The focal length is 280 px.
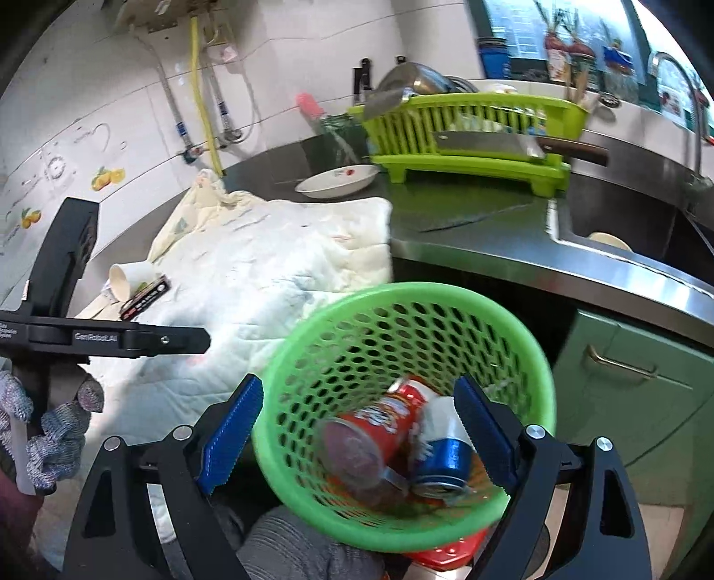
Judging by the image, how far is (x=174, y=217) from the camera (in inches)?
21.95

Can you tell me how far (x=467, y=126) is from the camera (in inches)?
14.38

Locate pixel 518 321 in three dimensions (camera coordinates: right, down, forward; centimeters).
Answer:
(16.0, 1.8, 23.8)

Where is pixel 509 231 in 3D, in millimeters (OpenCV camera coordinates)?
(199, -93, 308)

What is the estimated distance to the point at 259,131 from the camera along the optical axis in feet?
2.35

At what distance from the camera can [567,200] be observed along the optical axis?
13.63 inches

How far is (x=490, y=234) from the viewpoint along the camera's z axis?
1.018 feet

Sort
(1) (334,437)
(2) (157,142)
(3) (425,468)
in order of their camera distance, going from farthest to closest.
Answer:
1. (2) (157,142)
2. (1) (334,437)
3. (3) (425,468)

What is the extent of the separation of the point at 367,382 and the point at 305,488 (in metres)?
0.21

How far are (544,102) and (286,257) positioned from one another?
0.45m

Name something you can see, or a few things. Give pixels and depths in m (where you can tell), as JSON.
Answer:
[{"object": "green perforated basket", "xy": [527, 353], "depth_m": 0.212}, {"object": "green dish rack", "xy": [476, 165], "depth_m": 0.390}, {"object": "white paper cup", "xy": [127, 279], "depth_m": 0.349}, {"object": "red printed cup", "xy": [384, 424], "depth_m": 0.267}, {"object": "steel counter", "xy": [491, 250], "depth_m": 0.286}, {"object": "white plate", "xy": [337, 181]}]

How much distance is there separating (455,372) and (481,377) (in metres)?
0.05

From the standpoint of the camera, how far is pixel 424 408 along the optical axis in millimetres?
296

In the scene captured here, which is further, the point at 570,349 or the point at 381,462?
the point at 570,349

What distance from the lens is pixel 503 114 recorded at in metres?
0.31

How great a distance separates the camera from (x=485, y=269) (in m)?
0.29

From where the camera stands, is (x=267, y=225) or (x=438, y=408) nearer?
(x=438, y=408)

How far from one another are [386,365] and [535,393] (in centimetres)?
22.0
